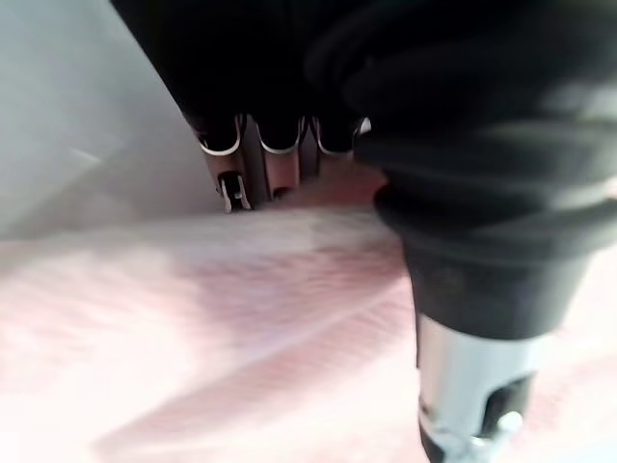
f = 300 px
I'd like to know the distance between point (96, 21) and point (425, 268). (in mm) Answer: About 128 mm
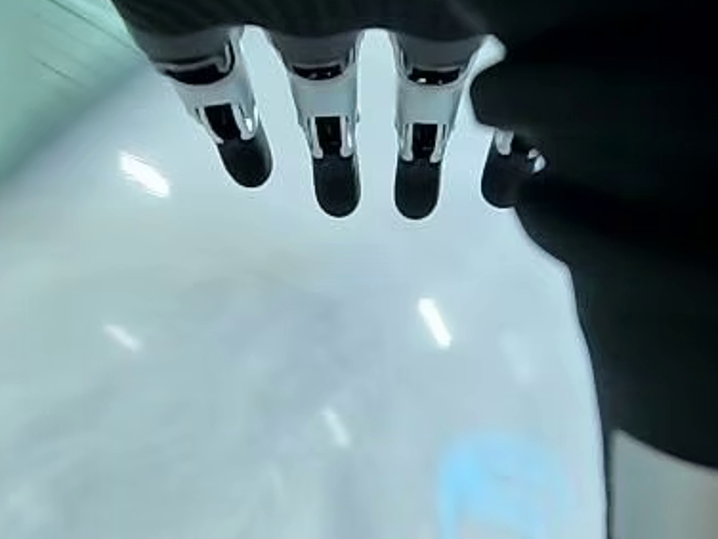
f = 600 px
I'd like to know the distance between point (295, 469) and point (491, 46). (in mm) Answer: About 151 mm
